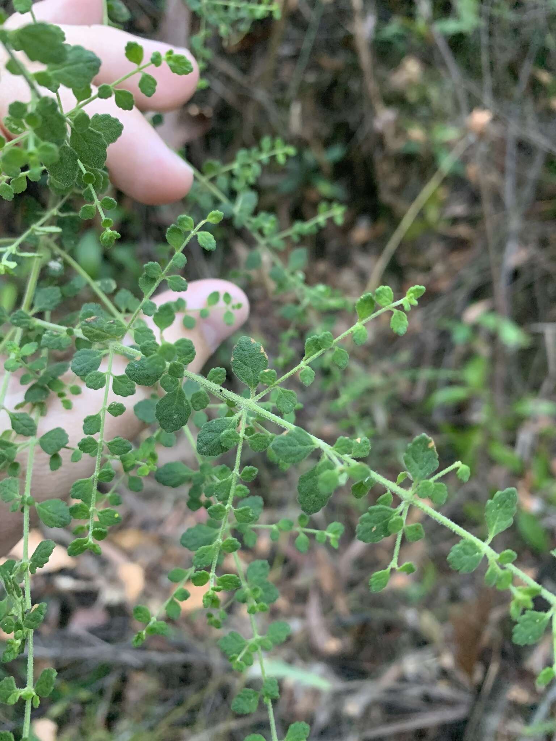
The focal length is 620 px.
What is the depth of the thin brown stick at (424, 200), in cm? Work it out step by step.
Edges: (470, 131), (366, 289)
True size ≈ 13.6 cm
Size in pixels = sqrt((470 - 366)^2 + (289 - 131)^2) = 189 px
Depth = focal length * true size / size in pixels = 620 * 13.6 / 189 = 44.6 cm
